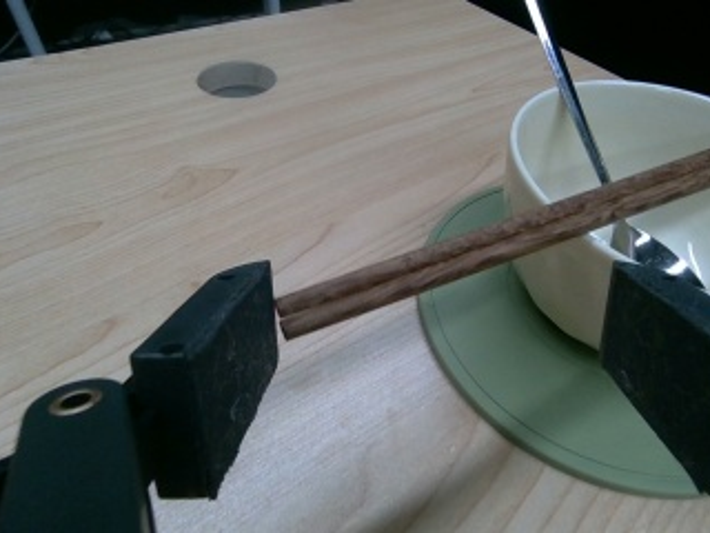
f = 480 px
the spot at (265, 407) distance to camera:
166 millimetres.
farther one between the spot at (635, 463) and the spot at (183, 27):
The spot at (183, 27).
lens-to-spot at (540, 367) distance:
173 millimetres.
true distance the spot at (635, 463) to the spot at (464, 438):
56 millimetres.
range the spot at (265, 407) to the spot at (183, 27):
2029 millimetres.
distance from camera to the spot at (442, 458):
155 millimetres.
